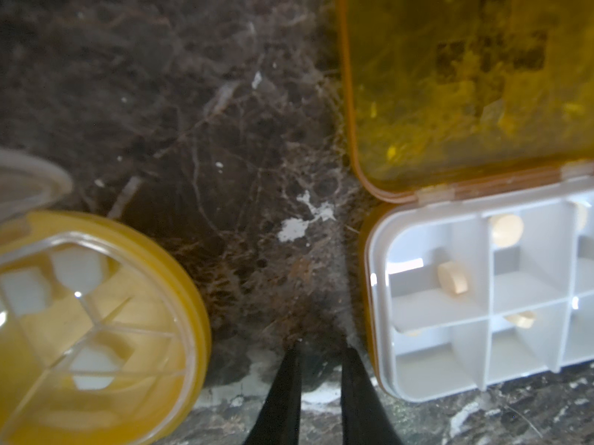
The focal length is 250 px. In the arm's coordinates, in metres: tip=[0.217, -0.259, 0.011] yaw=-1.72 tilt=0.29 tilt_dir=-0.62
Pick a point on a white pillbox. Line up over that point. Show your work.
White pillbox: pixel (506, 292)
Where the gripper would land: (319, 358)
Offset right in the picture ≈ 0.066 m
Offset up in the picture ≈ 0.028 m
Picture right, in the arm's axes = (cos(yaw), sin(yaw)) = (cos(-1.72), sin(-1.72)) = (-0.149, -0.989)
Picture up, in the arm's axes = (-sin(yaw), cos(yaw)) = (0.989, -0.149)
Move = offset right × picture right + offset up × picture up = 0.066 × (-0.149, -0.989) + 0.028 × (0.989, -0.149) = (0.018, -0.069) m
Goal = tip + move = (0.217, -0.259) + (0.018, -0.069) = (0.235, -0.328) m
Distance to move = √(0.018² + (-0.069)²) = 0.071 m
Lined up already (within 0.02 m)? 0.071 ≥ 0.02, so no
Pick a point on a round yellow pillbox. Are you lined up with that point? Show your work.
Round yellow pillbox: pixel (75, 316)
Where the gripper would land: (319, 358)
Offset right in the picture ≈ -0.075 m
Offset up in the picture ≈ 0.028 m
Picture right, in the arm's axes = (cos(yaw), sin(yaw)) = (cos(-1.72), sin(-1.72)) = (-0.149, -0.989)
Picture up, in the arm's axes = (-sin(yaw), cos(yaw)) = (0.989, -0.149)
Move = offset right × picture right + offset up × picture up = -0.075 × (-0.149, -0.989) + 0.028 × (0.989, -0.149) = (0.039, 0.070) m
Goal = tip + move = (0.217, -0.259) + (0.039, 0.070) = (0.256, -0.189) m
Distance to move = √(0.039² + 0.070²) = 0.080 m
Lined up (within 0.02 m)? 0.080 ≥ 0.02, so no
